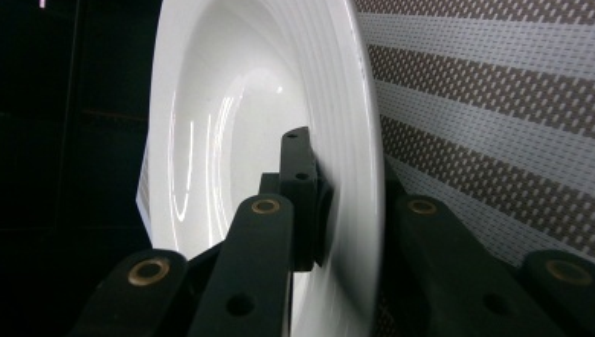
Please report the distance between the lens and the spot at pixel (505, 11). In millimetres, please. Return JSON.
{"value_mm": 85}
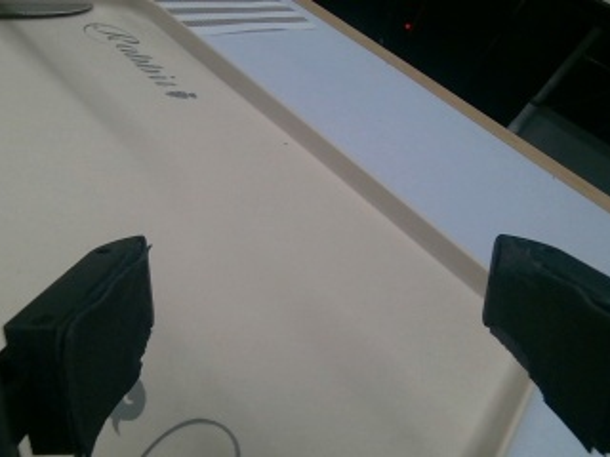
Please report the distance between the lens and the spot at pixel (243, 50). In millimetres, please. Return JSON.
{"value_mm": 350}
